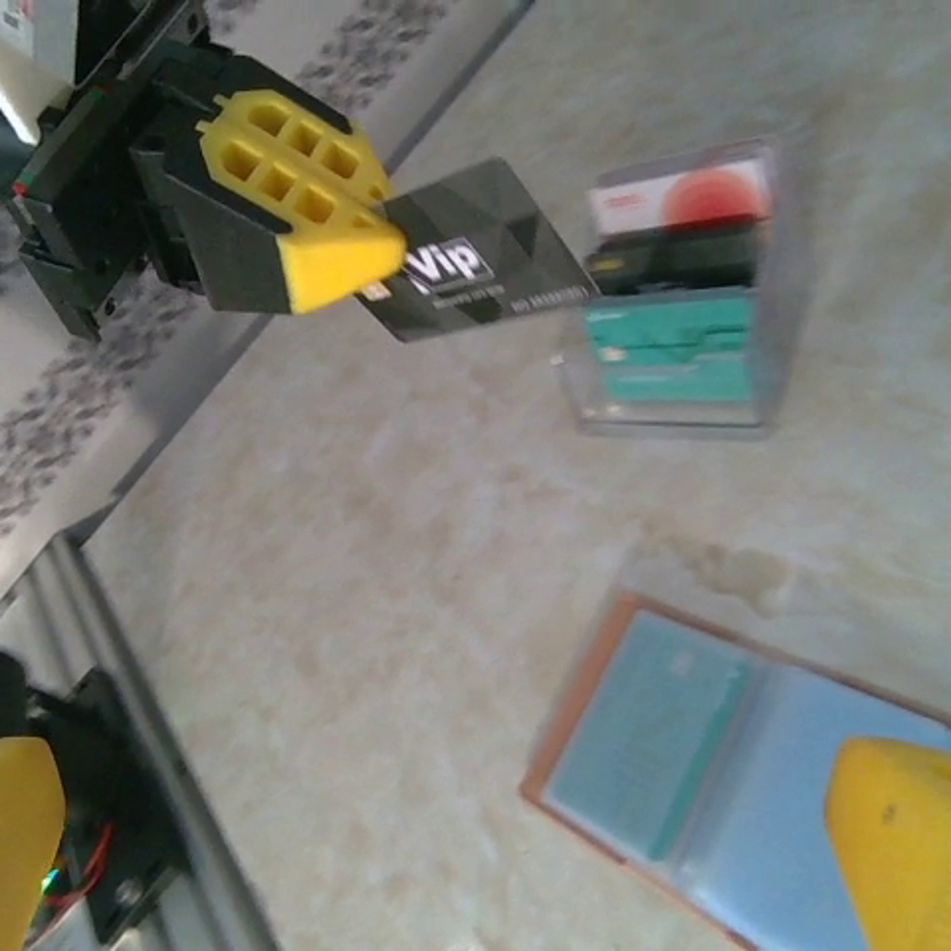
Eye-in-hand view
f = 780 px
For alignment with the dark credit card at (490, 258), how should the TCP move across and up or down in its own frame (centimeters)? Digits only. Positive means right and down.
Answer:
1.5, -3.3
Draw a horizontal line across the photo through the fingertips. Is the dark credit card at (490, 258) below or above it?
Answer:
above
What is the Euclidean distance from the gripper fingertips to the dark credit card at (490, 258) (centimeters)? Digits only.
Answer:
16.7
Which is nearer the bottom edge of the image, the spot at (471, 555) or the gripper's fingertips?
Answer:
the gripper's fingertips
